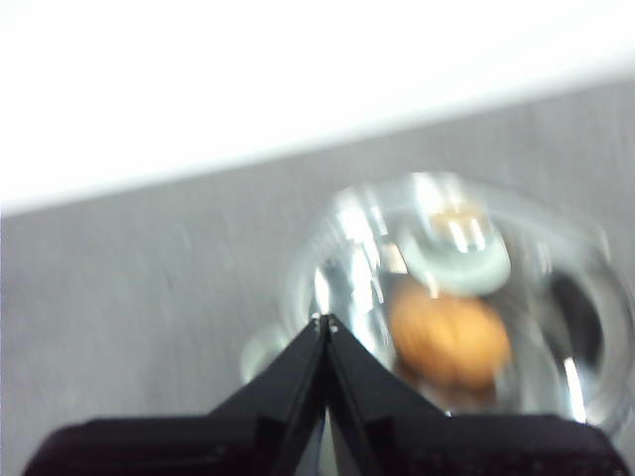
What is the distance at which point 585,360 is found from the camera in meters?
0.30

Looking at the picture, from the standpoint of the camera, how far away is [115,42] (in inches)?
24.66

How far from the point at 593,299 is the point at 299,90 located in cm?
57.8

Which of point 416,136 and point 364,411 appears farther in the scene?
point 416,136

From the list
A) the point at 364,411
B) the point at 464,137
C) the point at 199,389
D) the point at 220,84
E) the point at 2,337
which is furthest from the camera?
the point at 464,137

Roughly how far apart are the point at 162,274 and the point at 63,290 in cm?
11.8

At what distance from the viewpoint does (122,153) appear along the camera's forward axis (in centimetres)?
72.5

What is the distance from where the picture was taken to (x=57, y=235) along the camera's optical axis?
64.4 cm

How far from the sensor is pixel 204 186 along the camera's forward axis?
0.71 m

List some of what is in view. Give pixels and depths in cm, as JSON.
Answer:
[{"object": "potato", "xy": [447, 338], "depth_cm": 35.9}]

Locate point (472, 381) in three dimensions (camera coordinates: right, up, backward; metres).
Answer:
(0.117, -0.113, -0.358)

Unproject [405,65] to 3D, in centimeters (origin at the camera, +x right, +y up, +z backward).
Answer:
(14.1, 30.4, -79.6)

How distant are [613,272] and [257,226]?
428 mm

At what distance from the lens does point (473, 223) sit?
0.28 m

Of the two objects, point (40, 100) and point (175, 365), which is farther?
point (40, 100)

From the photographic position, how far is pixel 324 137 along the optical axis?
0.81 metres

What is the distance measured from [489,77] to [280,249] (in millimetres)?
573

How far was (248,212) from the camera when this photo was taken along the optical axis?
65.1 cm
